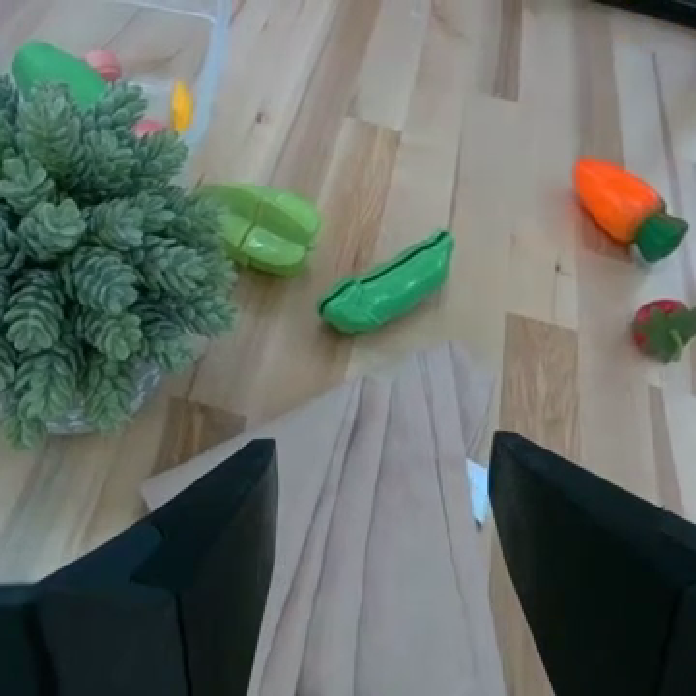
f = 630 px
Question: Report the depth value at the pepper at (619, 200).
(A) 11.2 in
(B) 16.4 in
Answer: B

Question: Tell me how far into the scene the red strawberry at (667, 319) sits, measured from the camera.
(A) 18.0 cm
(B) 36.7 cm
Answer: B

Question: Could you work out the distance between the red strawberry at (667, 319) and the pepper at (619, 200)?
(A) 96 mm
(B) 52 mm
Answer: A

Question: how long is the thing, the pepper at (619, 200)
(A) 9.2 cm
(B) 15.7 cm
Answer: A

